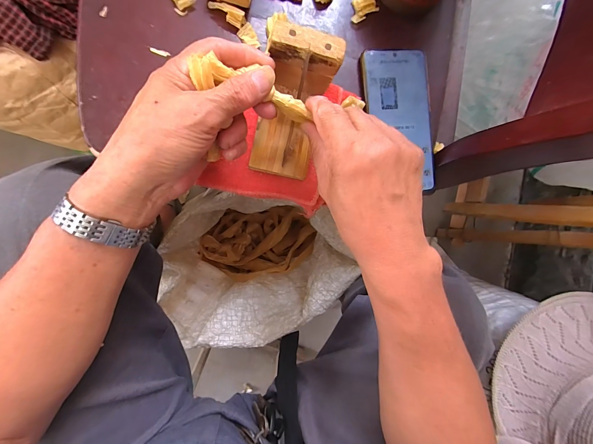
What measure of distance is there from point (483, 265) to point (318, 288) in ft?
2.220

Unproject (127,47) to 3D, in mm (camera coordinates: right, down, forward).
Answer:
(-171, -178, 277)

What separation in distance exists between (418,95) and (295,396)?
1.293 feet

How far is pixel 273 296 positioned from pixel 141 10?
0.447 m

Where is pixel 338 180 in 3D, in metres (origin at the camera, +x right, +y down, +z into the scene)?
(0.030, -0.029, 0.193)

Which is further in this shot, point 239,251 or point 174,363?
point 239,251

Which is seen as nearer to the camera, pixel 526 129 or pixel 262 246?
pixel 526 129

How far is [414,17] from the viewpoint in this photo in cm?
31.9

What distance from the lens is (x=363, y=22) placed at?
0.308m

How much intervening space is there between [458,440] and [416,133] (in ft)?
0.948

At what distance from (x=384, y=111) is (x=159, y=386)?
412 millimetres

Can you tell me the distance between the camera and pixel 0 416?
0.182 metres

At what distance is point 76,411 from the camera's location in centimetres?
25.6

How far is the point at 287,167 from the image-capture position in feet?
0.905

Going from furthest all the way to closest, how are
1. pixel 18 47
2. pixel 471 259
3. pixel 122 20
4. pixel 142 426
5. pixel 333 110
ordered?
1. pixel 471 259
2. pixel 18 47
3. pixel 142 426
4. pixel 122 20
5. pixel 333 110

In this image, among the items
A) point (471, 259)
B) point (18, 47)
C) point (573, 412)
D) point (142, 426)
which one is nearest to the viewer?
point (142, 426)

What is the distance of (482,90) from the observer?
46.4 cm

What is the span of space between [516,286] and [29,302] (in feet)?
3.297

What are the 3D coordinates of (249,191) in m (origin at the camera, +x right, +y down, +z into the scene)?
(-0.051, -0.033, 0.297)

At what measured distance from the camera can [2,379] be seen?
17.8cm

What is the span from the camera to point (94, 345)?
8.79 inches

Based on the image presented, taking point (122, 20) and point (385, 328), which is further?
point (122, 20)

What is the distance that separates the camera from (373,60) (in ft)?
0.994
